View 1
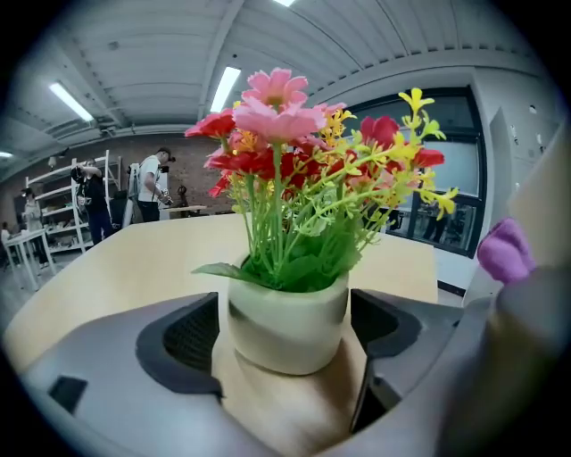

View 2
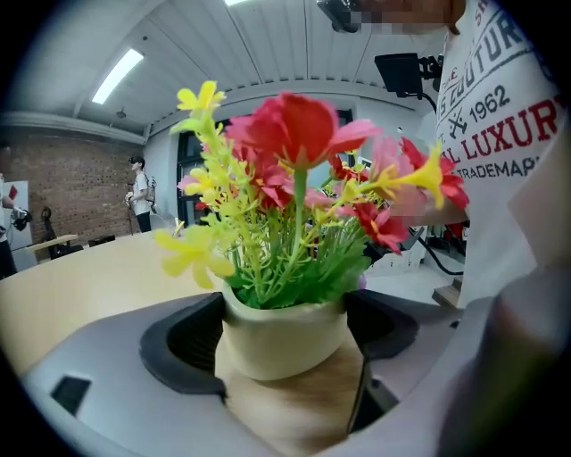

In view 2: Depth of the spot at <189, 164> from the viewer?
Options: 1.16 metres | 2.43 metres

2.43 metres

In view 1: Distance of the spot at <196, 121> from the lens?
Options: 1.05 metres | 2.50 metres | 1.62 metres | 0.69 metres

2.50 metres

